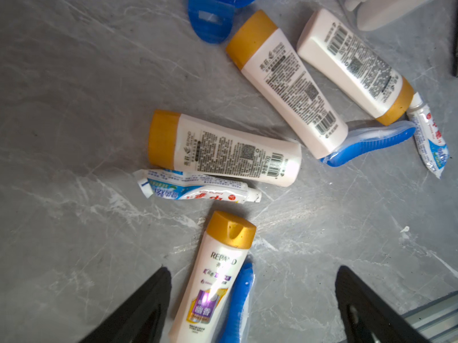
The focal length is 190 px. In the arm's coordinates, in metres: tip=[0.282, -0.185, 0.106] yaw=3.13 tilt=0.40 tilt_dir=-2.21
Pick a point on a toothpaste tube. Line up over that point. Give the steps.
Toothpaste tube: at (173, 185)
Where the gripper would land: (233, 217)
Error right in the image ≈ -0.046 m
Error up in the image ≈ 0.029 m
Image right, in the arm's axes = (cos(yaw), sin(yaw)) = (cos(3.13), sin(3.13)) = (-1.000, 0.012)
Image up, in the arm's axes = (-sin(yaw), cos(yaw)) = (-0.012, -1.000)
Move = error right · image right + error up · image up = -0.046 · (-1.000, 0.012) + 0.029 · (-0.012, -1.000) = (0.046, -0.030) m
New position = tip + move = (0.282, -0.185) + (0.046, -0.030) = (0.328, -0.215) m
Length of the move = √(0.046² + (-0.030)²) = 0.055 m
Lined up before the move (within 0.02 m)? 0.055 ≥ 0.02, so no
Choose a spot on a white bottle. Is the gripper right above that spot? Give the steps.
White bottle: at (259, 49)
Where the gripper would land: (233, 217)
Error right in the image ≈ 0.020 m
Error up in the image ≈ 0.124 m
Image right, in the arm's axes = (cos(yaw), sin(yaw)) = (cos(3.13), sin(3.13)) = (-1.000, 0.012)
Image up, in the arm's axes = (-sin(yaw), cos(yaw)) = (-0.012, -1.000)
Move = error right · image right + error up · image up = 0.020 · (-1.000, 0.012) + 0.124 · (-0.012, -1.000) = (-0.021, -0.124) m
New position = tip + move = (0.282, -0.185) + (-0.021, -0.124) = (0.261, -0.309) m
Length of the move = √((-0.021)² + (-0.124)²) = 0.126 m
Lined up (within 0.02 m)? 0.126 ≥ 0.02, so no
